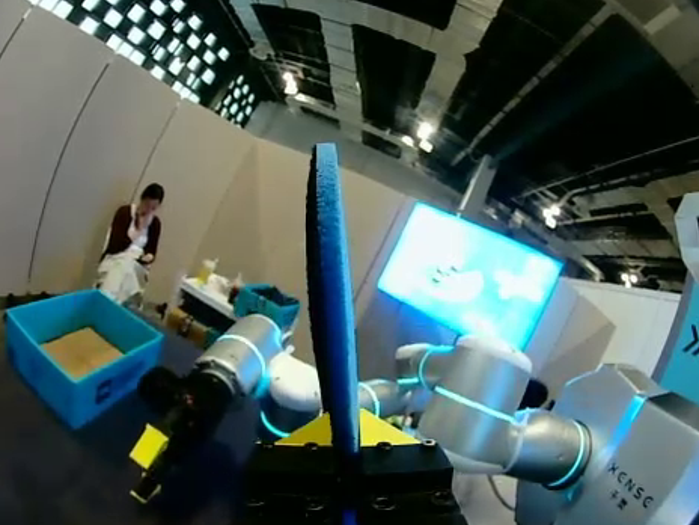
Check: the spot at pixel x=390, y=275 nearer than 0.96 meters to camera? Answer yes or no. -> no
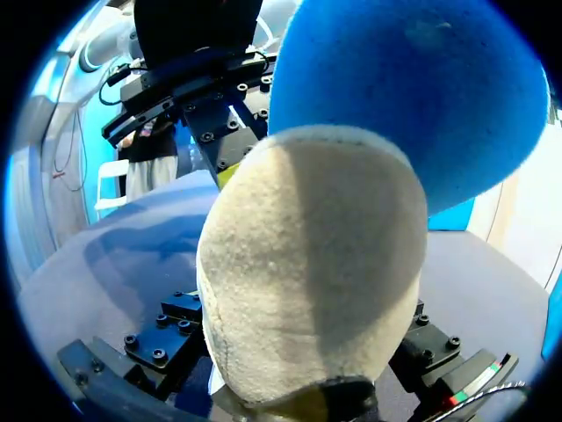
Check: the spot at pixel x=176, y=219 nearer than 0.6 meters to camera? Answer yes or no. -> yes
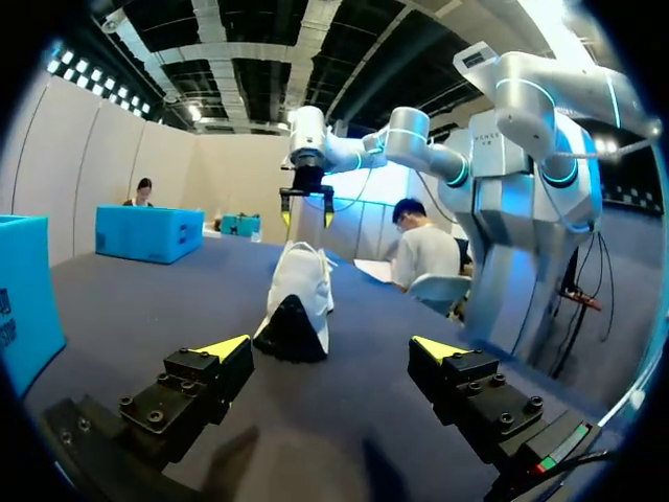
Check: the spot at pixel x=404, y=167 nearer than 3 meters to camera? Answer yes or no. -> yes
